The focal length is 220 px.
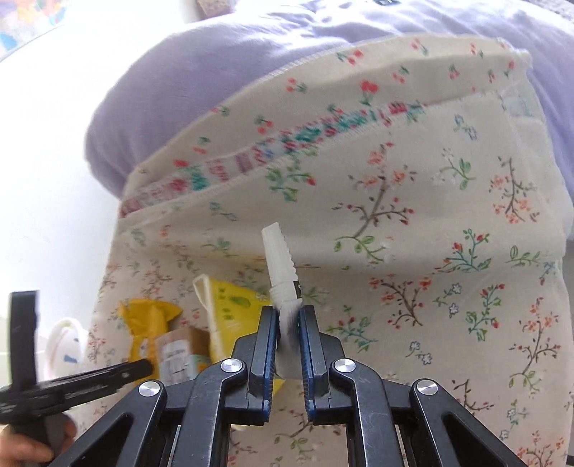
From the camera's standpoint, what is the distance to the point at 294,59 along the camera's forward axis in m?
0.14

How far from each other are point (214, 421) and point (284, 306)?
0.07 meters

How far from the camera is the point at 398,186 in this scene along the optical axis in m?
0.17

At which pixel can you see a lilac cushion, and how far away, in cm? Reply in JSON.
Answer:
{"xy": [201, 90], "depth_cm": 16.3}

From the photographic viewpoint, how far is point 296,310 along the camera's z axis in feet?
0.37

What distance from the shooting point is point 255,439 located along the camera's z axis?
170 millimetres

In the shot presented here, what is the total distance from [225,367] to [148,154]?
220 millimetres

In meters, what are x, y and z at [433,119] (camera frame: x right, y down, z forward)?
(0.118, -0.099, 0.153)

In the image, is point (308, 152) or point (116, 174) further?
point (116, 174)

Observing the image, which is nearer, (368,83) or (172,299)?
(368,83)

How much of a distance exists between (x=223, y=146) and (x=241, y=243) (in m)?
0.08

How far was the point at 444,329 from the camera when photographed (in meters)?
0.17

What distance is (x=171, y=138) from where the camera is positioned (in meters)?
0.18

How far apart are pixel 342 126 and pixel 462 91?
0.13 meters

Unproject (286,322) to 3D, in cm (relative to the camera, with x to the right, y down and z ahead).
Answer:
(-0.2, 3.9, 11.0)

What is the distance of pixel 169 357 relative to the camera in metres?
0.19

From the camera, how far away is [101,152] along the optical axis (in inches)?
8.43

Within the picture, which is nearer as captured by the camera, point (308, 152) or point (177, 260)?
point (308, 152)
